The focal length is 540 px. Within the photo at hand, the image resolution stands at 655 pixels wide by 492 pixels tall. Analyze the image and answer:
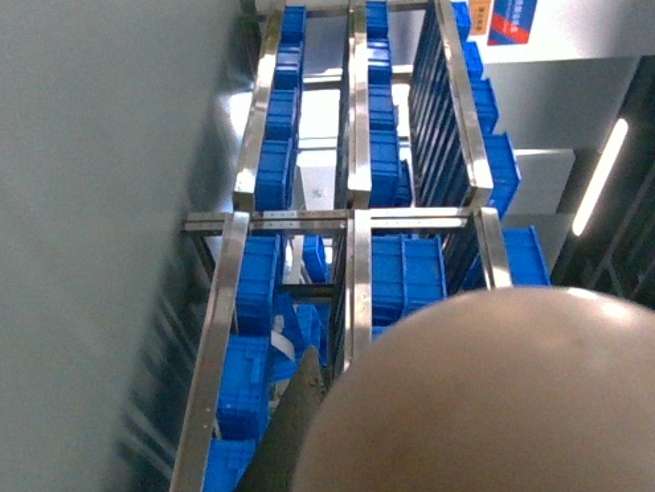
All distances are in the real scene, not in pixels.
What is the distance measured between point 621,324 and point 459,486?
35mm

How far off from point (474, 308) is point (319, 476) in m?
0.036

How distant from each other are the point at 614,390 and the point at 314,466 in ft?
0.144

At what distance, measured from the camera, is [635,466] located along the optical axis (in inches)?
2.63

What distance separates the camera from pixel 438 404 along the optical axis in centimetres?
7.6

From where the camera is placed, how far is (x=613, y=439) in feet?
0.225

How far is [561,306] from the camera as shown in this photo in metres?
0.084

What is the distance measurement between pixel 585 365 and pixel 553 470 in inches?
0.61

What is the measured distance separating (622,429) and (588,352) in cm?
1.1

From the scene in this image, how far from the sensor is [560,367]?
7.6cm

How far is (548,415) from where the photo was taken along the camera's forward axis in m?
0.072

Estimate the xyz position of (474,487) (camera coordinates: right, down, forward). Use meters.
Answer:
(0.018, 0.031, 0.068)

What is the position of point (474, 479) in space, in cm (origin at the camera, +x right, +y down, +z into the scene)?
(1.9, 3.0, 6.9)

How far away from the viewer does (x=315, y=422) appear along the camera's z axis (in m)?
0.090

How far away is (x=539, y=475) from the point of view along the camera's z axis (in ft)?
0.222

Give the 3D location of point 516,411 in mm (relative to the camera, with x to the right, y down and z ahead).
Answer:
(25, 22, 73)

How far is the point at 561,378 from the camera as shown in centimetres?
7.5

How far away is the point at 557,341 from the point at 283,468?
0.054 meters
